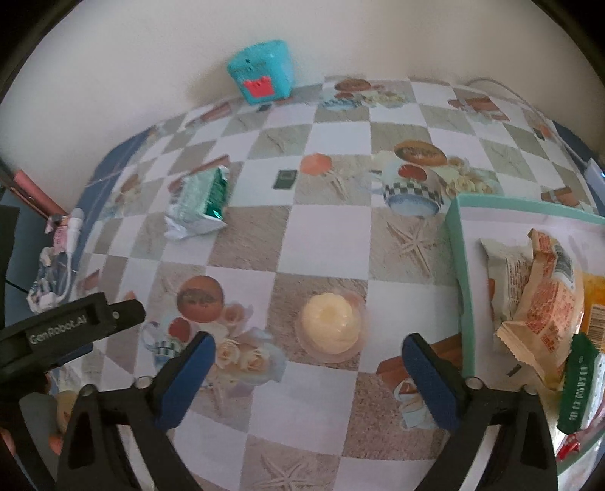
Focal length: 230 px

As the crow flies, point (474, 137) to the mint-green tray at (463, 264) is 7.4 inches.
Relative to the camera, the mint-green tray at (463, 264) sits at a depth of 4.8 inches.
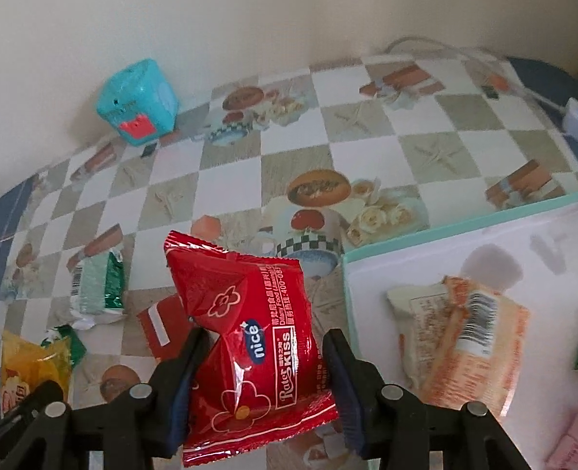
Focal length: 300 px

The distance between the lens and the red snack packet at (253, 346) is 3.3 inches.
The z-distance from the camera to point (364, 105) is 11.5 inches.
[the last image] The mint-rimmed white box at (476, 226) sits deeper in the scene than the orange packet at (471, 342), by 2.7 inches.
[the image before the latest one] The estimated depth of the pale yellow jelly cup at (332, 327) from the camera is 4.6 inches.
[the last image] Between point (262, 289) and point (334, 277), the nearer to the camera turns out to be point (262, 289).
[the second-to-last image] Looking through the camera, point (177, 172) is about 10.3 inches away.
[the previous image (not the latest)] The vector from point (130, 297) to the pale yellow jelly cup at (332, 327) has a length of 8.7 inches.
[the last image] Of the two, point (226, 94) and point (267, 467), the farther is point (226, 94).
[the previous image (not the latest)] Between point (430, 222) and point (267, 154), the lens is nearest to point (430, 222).
